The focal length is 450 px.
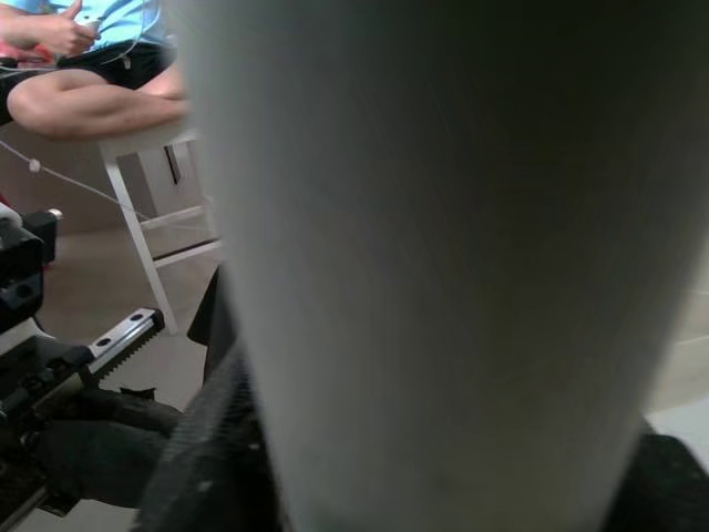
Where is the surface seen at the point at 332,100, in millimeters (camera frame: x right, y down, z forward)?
(-2, -15, 41)

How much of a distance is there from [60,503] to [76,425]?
27 mm

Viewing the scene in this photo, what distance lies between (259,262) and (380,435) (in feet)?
0.086

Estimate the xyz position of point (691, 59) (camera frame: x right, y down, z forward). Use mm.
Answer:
(30, -18, 40)

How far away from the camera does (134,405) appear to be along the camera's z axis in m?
0.184

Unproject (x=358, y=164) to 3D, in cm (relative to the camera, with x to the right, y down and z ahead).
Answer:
(0.0, -0.9, 4.2)

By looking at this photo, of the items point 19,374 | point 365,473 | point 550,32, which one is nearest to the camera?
point 550,32

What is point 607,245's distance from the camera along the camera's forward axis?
46 millimetres

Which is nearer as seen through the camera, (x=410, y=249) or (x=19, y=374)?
(x=410, y=249)

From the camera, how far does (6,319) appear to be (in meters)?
0.163

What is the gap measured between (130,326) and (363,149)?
0.201 m

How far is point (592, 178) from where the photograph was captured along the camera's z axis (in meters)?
0.042

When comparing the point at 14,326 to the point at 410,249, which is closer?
the point at 410,249

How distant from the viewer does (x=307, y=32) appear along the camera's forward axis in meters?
0.039

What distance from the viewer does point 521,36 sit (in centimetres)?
3.7

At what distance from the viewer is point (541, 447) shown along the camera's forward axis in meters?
0.057

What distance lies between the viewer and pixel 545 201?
0.140 ft

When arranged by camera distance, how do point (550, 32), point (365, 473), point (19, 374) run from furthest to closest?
point (19, 374)
point (365, 473)
point (550, 32)

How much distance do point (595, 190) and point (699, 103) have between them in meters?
0.012

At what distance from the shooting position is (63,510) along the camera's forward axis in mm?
158

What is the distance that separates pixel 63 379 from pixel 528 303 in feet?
0.600

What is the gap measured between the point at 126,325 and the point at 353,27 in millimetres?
206
